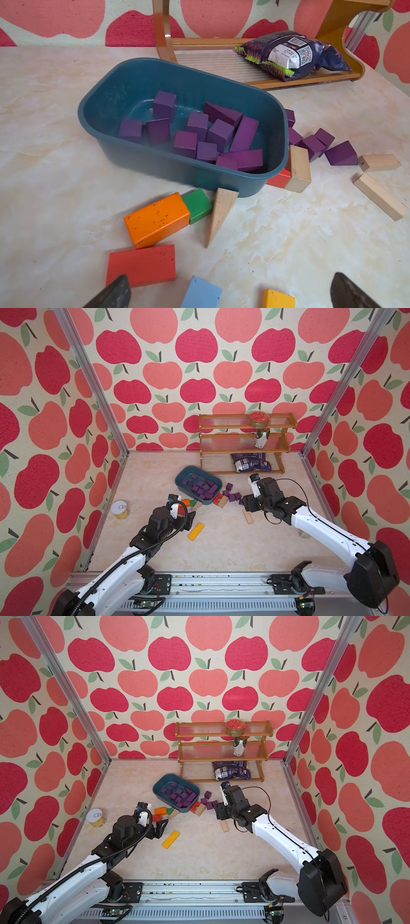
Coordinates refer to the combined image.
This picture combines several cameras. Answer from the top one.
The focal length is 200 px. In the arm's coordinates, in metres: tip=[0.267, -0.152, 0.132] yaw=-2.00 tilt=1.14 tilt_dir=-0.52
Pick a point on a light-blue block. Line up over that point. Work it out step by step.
Light-blue block: pixel (200, 302)
Where the gripper would land: (207, 305)
Offset right in the image ≈ -0.005 m
Offset up in the image ≈ 0.002 m
Image right, in the arm's axes = (cos(yaw), sin(yaw)) = (cos(-2.00), sin(-2.00)) = (-0.416, -0.909)
Image up, in the arm's axes = (-sin(yaw), cos(yaw)) = (0.909, -0.416)
Move = offset right × image right + offset up × image up = -0.005 × (-0.416, -0.909) + 0.002 × (0.909, -0.416) = (0.004, 0.004) m
Target = tip + move = (0.267, -0.152) + (0.004, 0.004) = (0.271, -0.148) m
Length of the move = √(0.004² + 0.004²) = 0.006 m
Lined up already (within 0.02 m)? 0.006 < 0.02, so yes
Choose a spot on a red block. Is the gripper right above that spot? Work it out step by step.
Red block: pixel (141, 263)
Where the gripper would land: (207, 305)
Offset right in the image ≈ -0.062 m
Offset up in the image ≈ 0.033 m
Image right, in the arm's axes = (cos(yaw), sin(yaw)) = (cos(-2.00), sin(-2.00)) = (-0.416, -0.909)
Image up, in the arm's axes = (-sin(yaw), cos(yaw)) = (0.909, -0.416)
Move = offset right × image right + offset up × image up = -0.062 × (-0.416, -0.909) + 0.033 × (0.909, -0.416) = (0.056, 0.043) m
Target = tip + move = (0.267, -0.152) + (0.056, 0.043) = (0.323, -0.109) m
Length of the move = √(0.056² + 0.043²) = 0.071 m
Lined up (within 0.02 m)? 0.071 ≥ 0.02, so no
